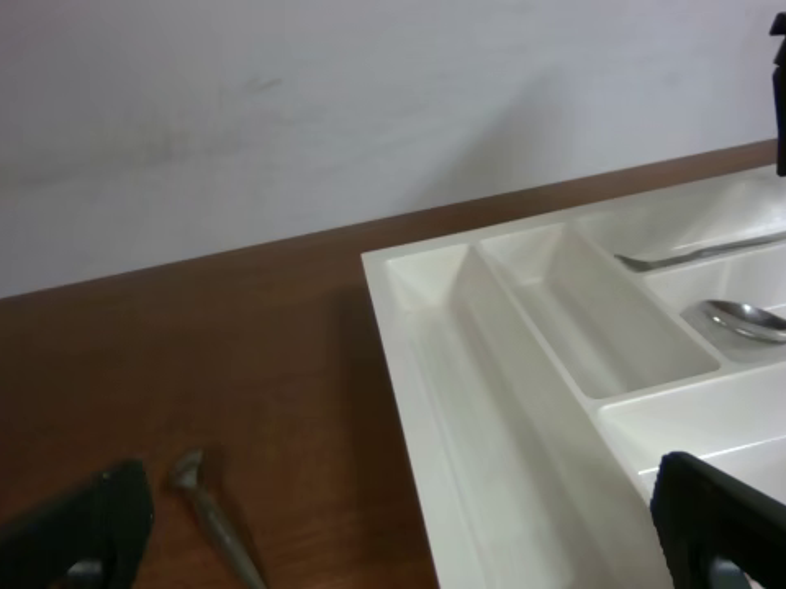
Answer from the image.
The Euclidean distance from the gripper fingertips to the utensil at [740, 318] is 0.355 metres.
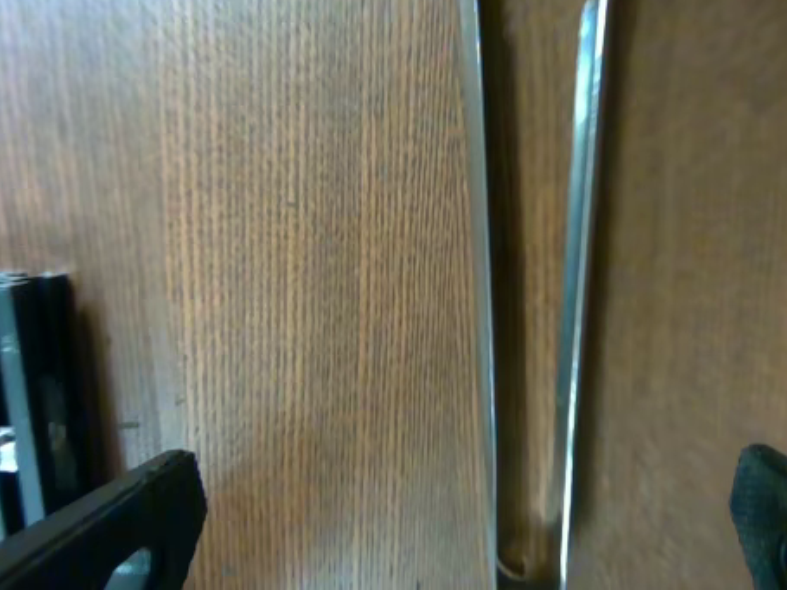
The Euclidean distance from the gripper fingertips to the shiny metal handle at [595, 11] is 0.127 metres.
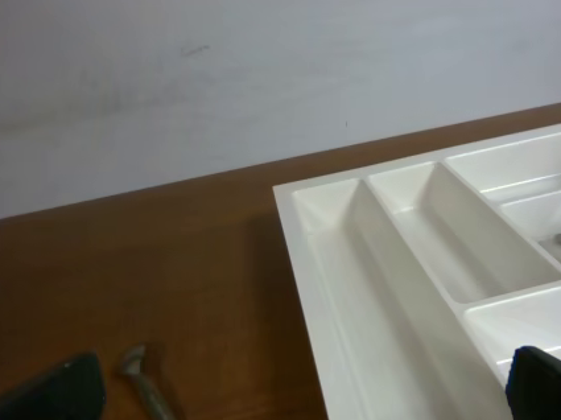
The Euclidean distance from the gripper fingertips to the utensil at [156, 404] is 0.239 metres.
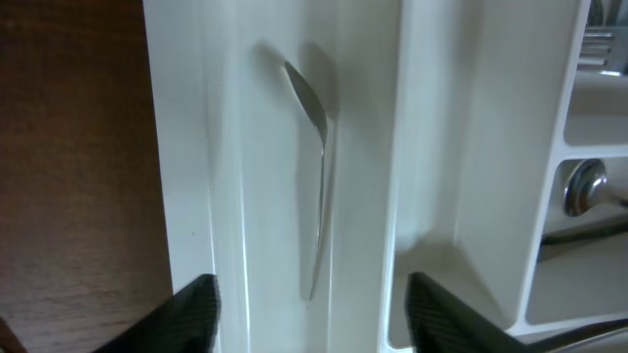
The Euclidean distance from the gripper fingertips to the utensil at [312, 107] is 0.097 metres.
